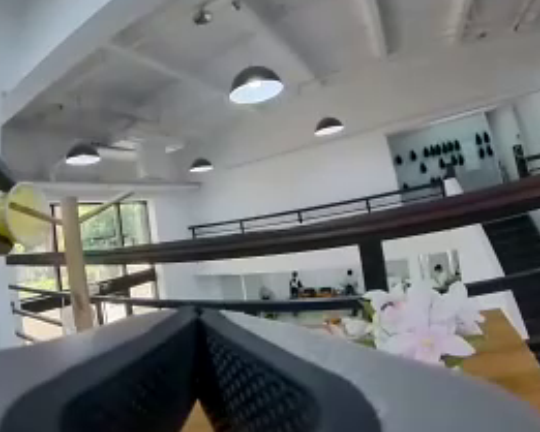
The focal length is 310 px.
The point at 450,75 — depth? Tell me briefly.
Looks like 5.80 m.

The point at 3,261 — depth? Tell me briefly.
Looks like 1.53 m.

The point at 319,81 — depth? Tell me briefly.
Looks like 6.11 m.

